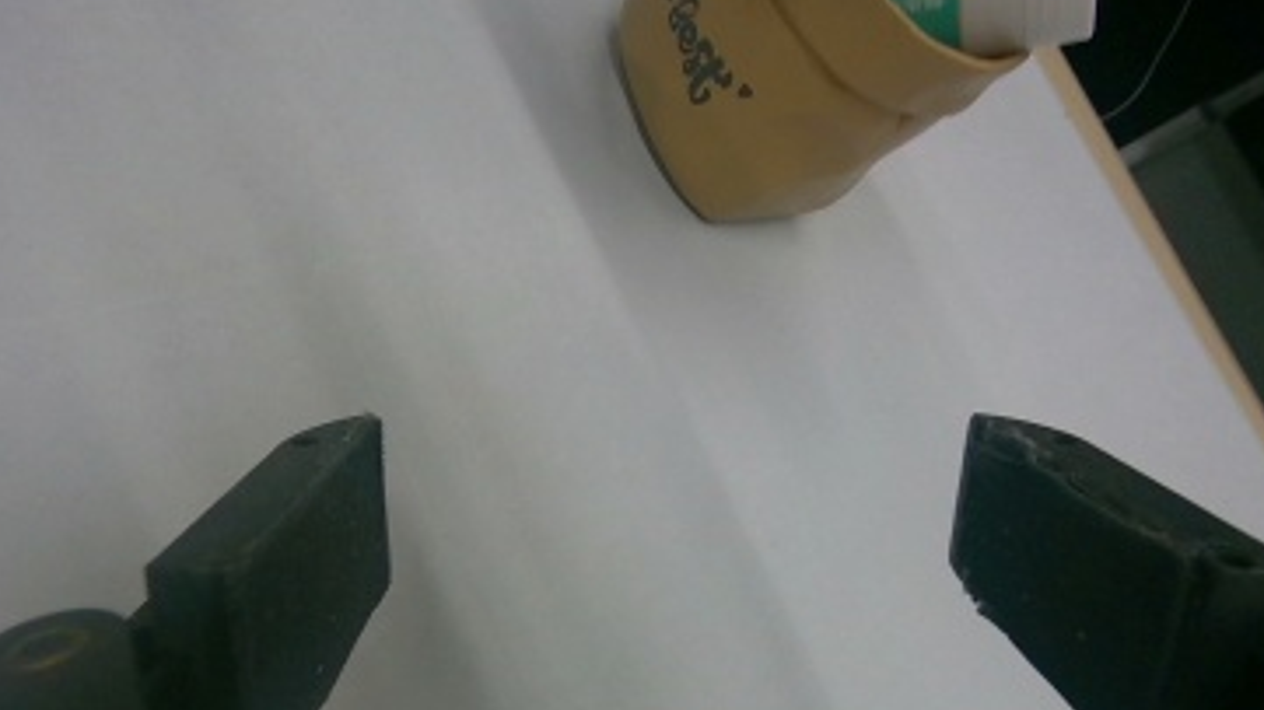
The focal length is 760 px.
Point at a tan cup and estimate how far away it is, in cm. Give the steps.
Position in the image: (768, 113)
Endpoints: (632, 108), (964, 108)
Size in pixels = 964 − 632 = 332 px
True size ≈ 8.4 cm
Distance = focal length × true size / size in pixels = 760 × 8.4 / 332 = 19.2 cm
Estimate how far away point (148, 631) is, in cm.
6.3
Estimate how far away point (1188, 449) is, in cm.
32.6
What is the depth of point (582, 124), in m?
0.20
